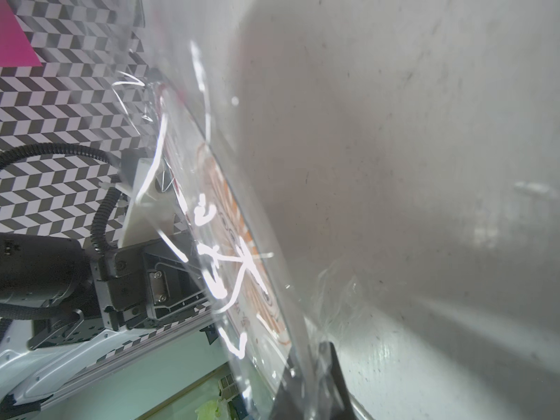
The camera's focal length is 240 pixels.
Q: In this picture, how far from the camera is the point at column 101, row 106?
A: ~519 millimeters
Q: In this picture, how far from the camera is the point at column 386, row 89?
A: ~65 millimeters
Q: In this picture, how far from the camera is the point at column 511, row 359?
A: ~61 millimeters
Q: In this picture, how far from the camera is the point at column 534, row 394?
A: ~59 millimeters
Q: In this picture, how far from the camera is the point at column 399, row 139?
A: ~67 millimeters
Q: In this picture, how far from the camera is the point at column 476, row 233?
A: ~59 millimeters
